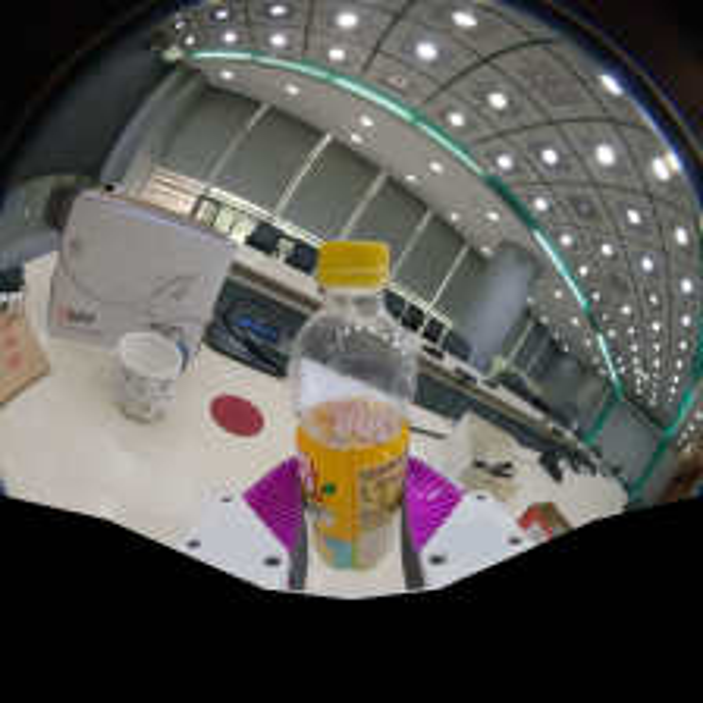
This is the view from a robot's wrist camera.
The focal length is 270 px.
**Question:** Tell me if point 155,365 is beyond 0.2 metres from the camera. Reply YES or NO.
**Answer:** YES

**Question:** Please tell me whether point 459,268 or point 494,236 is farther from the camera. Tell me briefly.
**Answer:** Point 459,268, I'd say.

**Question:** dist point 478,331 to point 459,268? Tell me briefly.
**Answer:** They're about 2.58 metres apart.

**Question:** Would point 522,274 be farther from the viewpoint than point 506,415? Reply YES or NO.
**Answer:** YES

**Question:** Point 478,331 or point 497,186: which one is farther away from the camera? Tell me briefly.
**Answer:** Point 478,331 is the farther one.

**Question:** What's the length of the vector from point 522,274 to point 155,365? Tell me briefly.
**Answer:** Somewhere around 5.15 metres.

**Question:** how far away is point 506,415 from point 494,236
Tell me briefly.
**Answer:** About 3.65 metres.

